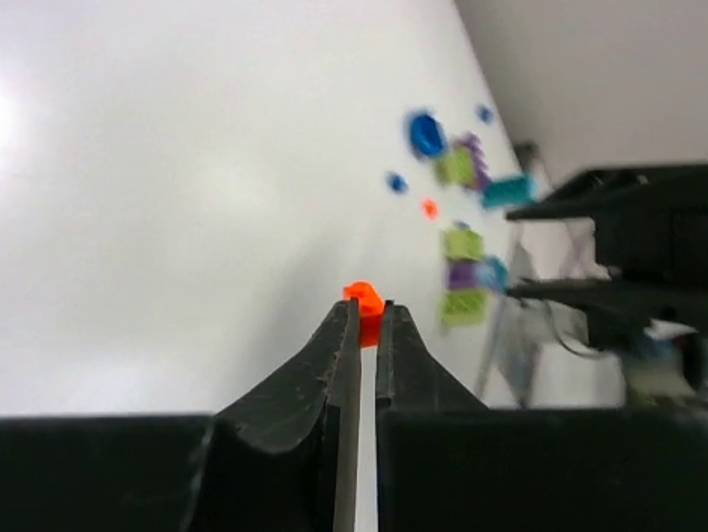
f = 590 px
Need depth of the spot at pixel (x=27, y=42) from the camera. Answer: About 278 mm
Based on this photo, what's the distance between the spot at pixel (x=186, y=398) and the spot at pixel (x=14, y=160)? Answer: About 145 mm
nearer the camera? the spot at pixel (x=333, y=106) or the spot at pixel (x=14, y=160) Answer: The spot at pixel (x=14, y=160)
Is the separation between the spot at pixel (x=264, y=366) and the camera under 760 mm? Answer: Yes
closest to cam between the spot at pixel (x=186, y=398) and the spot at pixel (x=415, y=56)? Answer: The spot at pixel (x=186, y=398)
